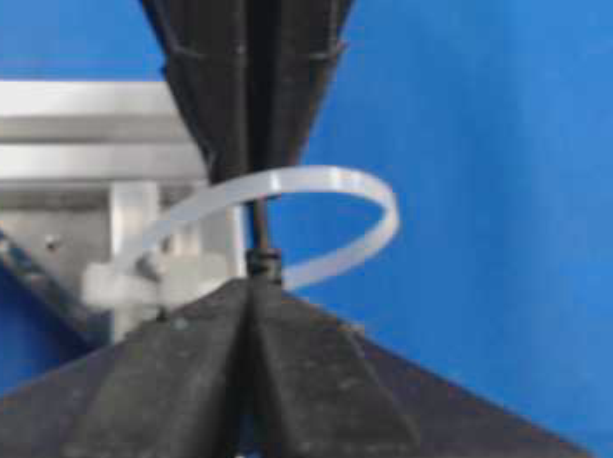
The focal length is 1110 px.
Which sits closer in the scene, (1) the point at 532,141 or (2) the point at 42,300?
(2) the point at 42,300

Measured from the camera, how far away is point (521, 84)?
0.324 m

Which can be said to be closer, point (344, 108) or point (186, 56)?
point (186, 56)

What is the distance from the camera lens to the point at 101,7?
315 mm

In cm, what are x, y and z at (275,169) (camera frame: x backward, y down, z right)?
(-20.2, -1.1, -0.6)

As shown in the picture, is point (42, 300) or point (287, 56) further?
point (42, 300)

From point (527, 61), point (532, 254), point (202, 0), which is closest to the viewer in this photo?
point (202, 0)

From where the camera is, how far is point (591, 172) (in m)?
0.312

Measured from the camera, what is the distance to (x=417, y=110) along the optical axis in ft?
1.030

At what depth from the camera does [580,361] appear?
28.0 centimetres

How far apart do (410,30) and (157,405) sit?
0.829 ft

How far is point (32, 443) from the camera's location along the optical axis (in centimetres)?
7.9

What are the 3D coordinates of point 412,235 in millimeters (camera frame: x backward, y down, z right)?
(-292, 2, 28)

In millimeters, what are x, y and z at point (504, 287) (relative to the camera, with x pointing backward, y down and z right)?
(-288, 15, 51)

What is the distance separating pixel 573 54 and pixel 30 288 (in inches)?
6.90

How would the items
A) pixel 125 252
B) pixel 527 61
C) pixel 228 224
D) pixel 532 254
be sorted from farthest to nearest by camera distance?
1. pixel 527 61
2. pixel 532 254
3. pixel 228 224
4. pixel 125 252

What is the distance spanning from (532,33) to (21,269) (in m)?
0.169

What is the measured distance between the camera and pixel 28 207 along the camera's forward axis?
251 millimetres

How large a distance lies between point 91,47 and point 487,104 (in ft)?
0.369

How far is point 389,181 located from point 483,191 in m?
0.026

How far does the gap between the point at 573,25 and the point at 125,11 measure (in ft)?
0.439

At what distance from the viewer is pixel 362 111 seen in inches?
12.22

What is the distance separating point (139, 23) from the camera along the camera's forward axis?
31.4 centimetres
